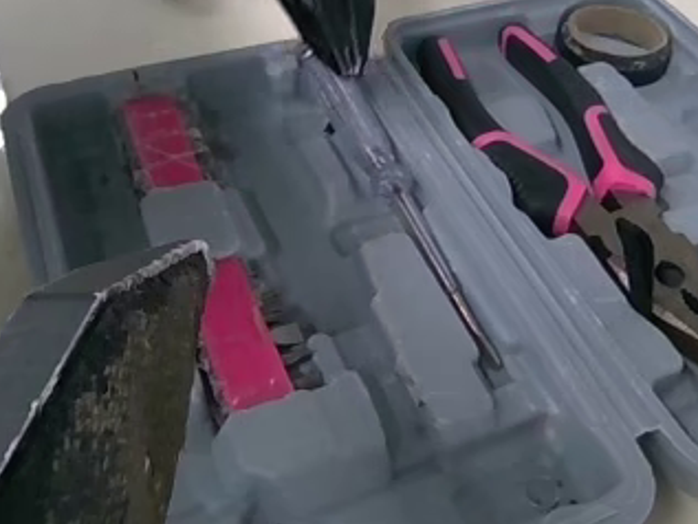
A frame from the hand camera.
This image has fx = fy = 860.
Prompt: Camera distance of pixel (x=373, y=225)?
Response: ~25.2 centimetres

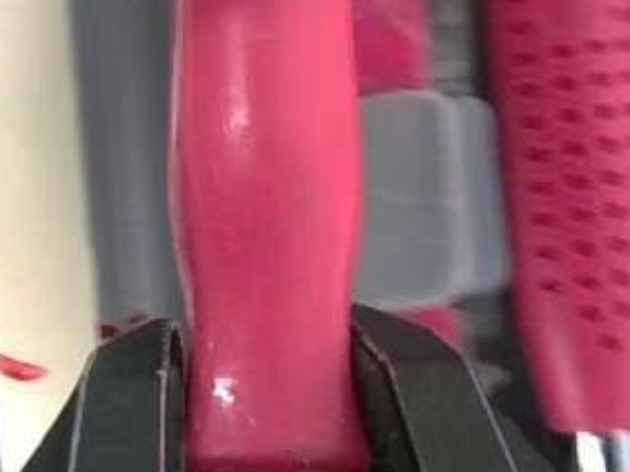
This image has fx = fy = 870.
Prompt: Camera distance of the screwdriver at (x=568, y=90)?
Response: ~12.8 centimetres

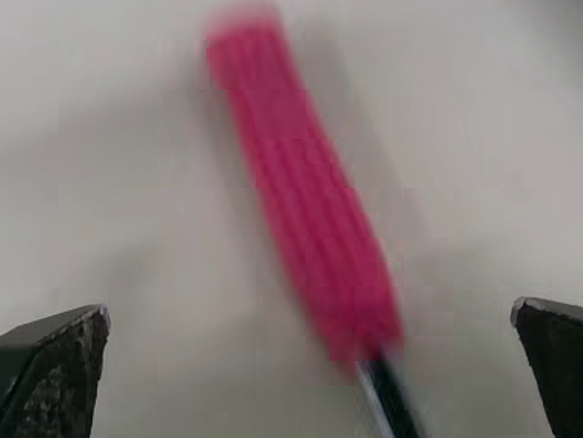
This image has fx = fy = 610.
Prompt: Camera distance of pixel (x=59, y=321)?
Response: ~8.6 centimetres

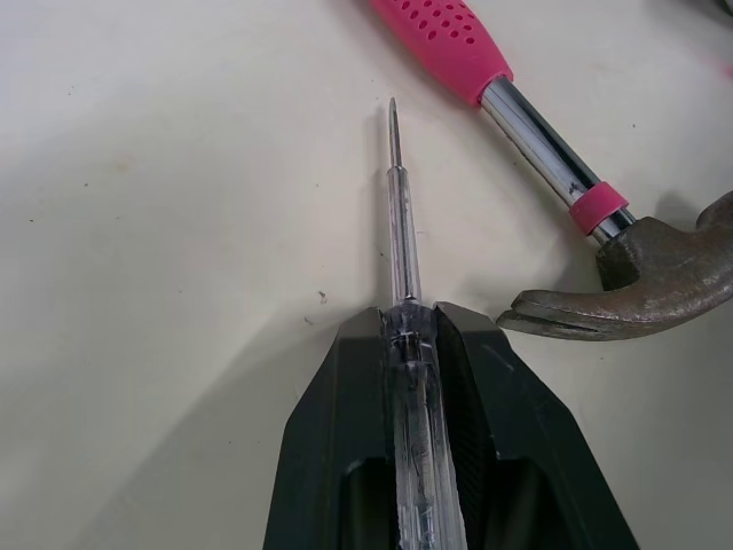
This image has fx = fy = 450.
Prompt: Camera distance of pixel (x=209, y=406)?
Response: ~9.3 centimetres

